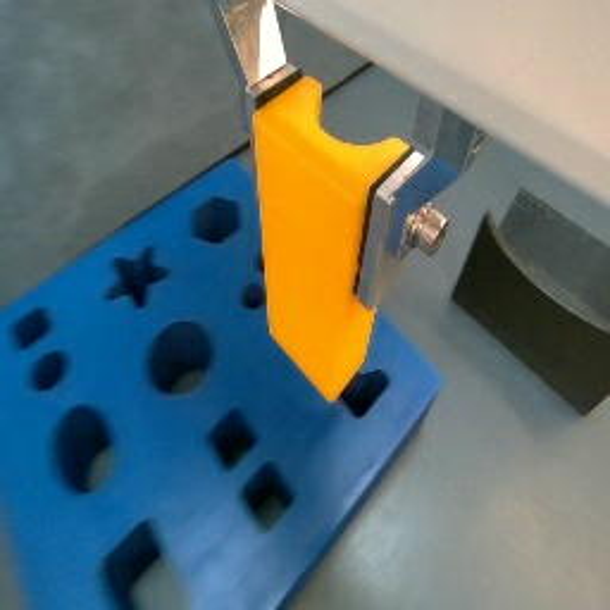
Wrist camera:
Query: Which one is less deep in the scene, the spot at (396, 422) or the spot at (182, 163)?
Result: the spot at (396, 422)
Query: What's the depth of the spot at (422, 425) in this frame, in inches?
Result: 10.7 inches
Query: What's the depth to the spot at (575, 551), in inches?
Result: 9.2 inches
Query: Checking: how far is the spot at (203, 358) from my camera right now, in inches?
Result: 10.8 inches
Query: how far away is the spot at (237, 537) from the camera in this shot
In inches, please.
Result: 7.5 inches
